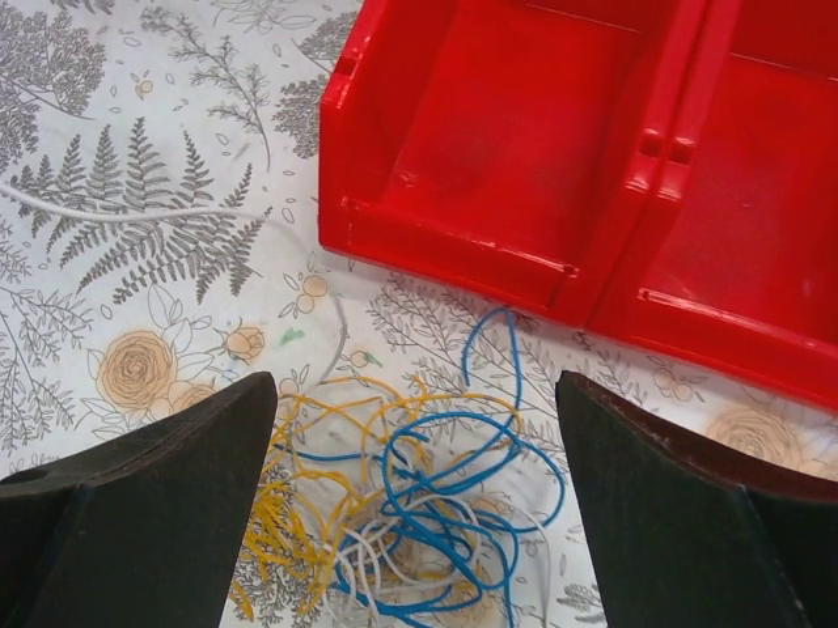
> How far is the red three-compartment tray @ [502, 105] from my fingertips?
I estimate 7.0in.
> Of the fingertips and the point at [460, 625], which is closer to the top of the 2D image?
The fingertips are nearer the top of the 2D image than the point at [460, 625].
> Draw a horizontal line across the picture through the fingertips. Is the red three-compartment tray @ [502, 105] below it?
No.
